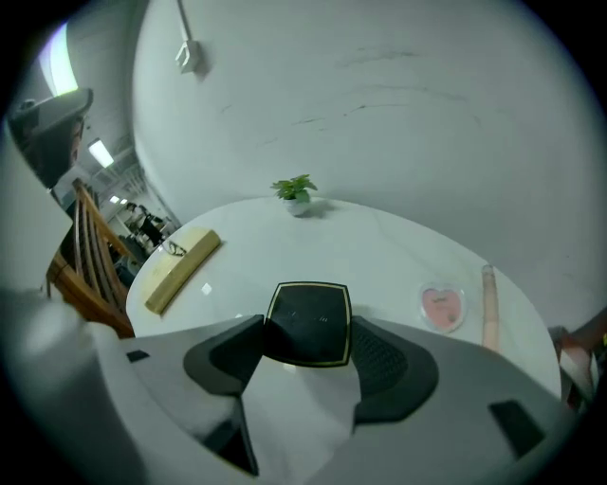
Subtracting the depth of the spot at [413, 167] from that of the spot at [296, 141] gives 90 mm.
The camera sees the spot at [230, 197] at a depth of 629 mm.
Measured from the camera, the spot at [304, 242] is 257 mm away.
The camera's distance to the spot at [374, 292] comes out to 156 mm.
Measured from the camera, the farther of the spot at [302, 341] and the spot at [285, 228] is the spot at [285, 228].
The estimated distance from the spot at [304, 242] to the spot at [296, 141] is 243 mm.
